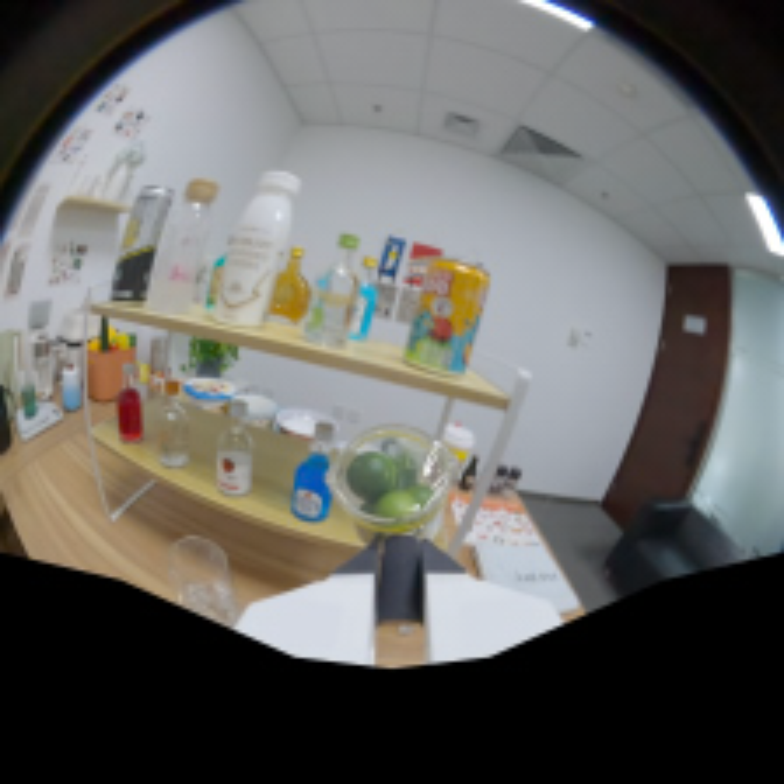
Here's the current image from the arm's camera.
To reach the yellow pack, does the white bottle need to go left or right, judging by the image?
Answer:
right
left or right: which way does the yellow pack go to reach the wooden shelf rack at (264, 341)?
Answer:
left
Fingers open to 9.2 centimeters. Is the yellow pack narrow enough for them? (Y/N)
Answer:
Y
